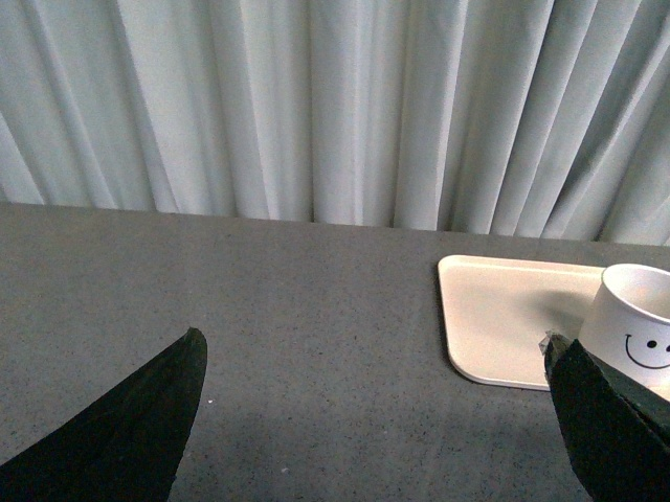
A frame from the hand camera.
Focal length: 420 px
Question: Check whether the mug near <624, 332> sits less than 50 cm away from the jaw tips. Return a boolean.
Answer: True

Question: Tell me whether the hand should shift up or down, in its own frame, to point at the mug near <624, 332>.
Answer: Down

